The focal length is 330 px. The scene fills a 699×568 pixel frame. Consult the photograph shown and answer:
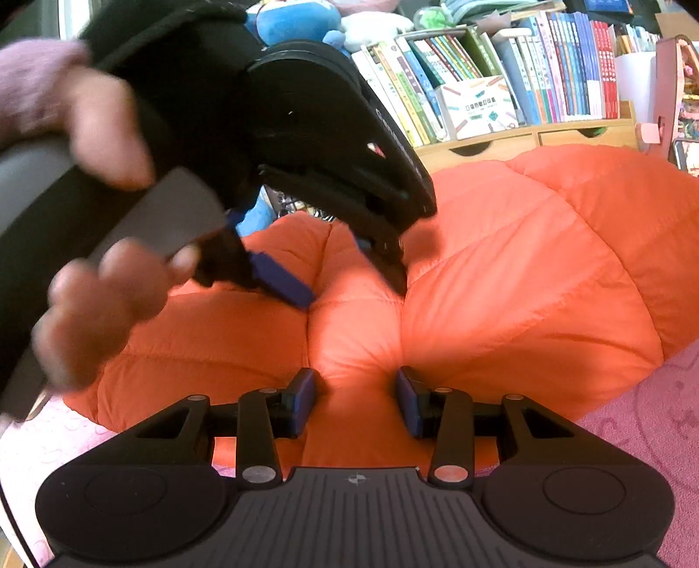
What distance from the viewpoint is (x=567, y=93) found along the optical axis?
0.41m

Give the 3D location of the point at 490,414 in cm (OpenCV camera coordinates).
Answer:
(3.8, 3.2, 8.3)

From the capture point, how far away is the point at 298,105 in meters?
0.08

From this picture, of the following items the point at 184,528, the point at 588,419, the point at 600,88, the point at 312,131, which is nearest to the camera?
the point at 184,528

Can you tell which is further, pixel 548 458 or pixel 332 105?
pixel 332 105

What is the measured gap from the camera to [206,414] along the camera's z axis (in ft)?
0.26

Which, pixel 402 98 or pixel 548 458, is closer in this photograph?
pixel 548 458

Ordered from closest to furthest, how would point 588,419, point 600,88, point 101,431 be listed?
point 588,419 < point 101,431 < point 600,88

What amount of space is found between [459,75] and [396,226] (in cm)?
51.7

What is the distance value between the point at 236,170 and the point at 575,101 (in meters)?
0.63

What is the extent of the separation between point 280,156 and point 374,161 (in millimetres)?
31

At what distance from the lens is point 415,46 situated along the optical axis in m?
0.43

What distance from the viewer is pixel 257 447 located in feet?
0.21

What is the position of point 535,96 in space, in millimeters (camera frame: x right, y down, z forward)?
(302, -346, 413)

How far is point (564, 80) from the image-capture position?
1.291 feet

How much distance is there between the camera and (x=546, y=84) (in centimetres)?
39.7

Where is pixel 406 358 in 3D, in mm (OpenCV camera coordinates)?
(23, 27, 152)

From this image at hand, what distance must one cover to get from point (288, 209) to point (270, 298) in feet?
1.30

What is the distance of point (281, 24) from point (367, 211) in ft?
1.68

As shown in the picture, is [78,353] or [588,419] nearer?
[78,353]

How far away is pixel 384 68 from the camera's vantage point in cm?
45.8

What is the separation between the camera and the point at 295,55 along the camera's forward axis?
0.206ft

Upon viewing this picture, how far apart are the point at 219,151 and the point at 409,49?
54.5 centimetres
